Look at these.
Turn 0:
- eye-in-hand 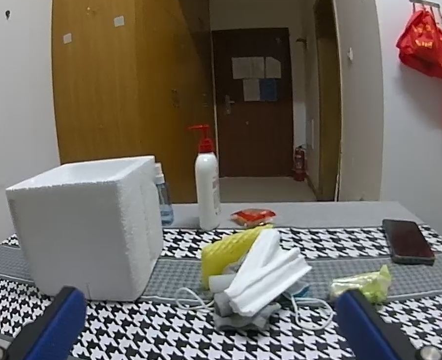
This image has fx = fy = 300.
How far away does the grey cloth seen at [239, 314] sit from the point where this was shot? 31.1 cm
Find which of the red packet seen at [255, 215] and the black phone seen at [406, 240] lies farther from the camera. the red packet
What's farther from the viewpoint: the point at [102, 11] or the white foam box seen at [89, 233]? the point at [102, 11]
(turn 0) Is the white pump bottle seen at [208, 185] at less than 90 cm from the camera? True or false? true
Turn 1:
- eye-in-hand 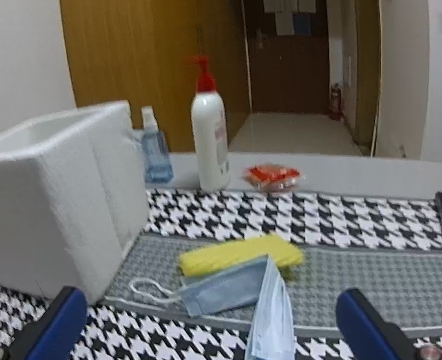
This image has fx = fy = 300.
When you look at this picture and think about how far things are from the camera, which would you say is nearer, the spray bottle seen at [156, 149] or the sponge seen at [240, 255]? the sponge
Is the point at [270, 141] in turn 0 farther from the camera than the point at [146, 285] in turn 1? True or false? true
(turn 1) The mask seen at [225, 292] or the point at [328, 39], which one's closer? the mask seen at [225, 292]
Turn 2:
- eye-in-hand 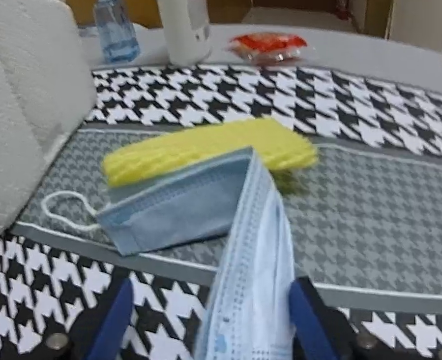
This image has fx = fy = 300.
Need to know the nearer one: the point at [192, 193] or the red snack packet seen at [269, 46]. the point at [192, 193]
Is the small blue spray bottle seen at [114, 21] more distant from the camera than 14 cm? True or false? true
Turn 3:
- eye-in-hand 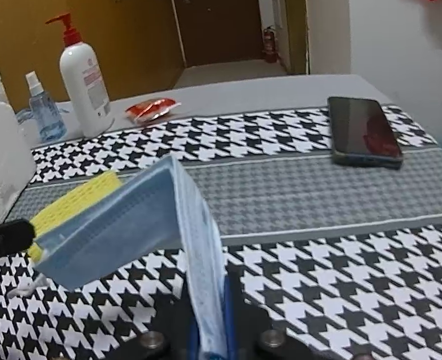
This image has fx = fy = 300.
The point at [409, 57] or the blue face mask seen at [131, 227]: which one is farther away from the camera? the point at [409, 57]
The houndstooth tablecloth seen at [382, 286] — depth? 17.0 cm
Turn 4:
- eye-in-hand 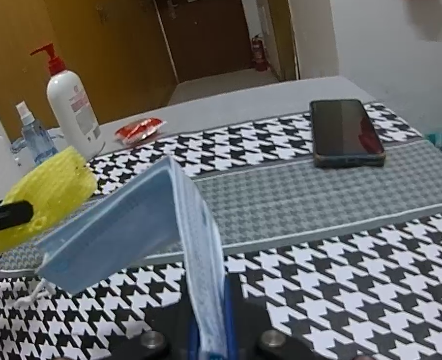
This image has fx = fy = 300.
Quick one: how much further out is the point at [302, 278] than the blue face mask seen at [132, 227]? 5.0 cm
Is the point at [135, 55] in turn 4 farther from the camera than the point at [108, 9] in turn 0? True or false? true
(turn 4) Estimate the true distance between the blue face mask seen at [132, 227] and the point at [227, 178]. 18.1 cm
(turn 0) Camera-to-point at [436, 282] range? 33.7 cm
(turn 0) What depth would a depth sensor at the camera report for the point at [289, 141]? 402.6 cm
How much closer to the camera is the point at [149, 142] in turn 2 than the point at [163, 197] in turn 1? 29.9 cm
